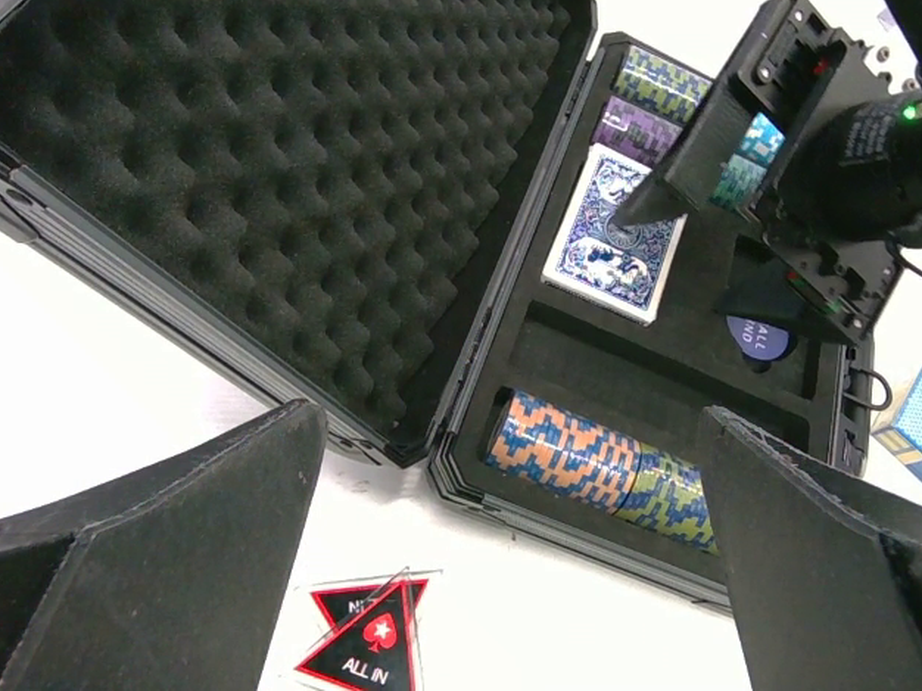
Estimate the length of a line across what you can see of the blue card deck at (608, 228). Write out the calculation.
Physical span ≈ 6.5 cm
Opposite edges: (565, 212), (672, 254)
Span in pixels = √((672 − 565)² + (254 − 212)²) = 115 px
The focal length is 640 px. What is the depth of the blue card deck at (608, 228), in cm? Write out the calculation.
Depth = focal length × physical span / span in pixels = 640 × 6.5 / 115 = 36.2 cm
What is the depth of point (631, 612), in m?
0.34
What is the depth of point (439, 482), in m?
0.30
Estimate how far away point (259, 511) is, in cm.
11.5
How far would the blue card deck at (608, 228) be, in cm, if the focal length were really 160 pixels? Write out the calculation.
Depth = focal length × physical span / span in pixels = 160 × 6.5 / 115 = 9.0 cm
